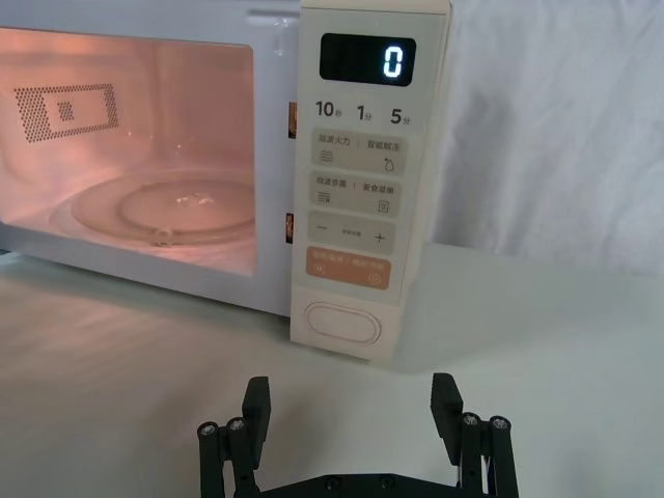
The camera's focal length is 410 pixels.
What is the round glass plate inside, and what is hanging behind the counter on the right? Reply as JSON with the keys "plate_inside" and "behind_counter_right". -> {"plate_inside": "microwave", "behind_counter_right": "white cloth"}
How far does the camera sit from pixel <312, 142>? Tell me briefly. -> Pixel <312, 142> appears at a camera distance of 9.9 in.
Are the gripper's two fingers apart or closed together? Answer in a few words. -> Apart
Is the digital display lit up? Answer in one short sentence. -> Yes, the display is lit up.
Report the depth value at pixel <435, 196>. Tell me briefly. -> From where the picture was taken, pixel <435, 196> is about 24.3 in away.
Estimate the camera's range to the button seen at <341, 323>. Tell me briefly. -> The estimated depth of the button seen at <341, 323> from the camera is 11.9 in.
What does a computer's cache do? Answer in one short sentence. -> A cache keeps frequently used data close at hand so it can be reached faster.
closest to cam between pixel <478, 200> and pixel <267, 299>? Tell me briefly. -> In the comparison between pixel <478, 200> and pixel <267, 299>, the closer to the camera is pixel <267, 299>.
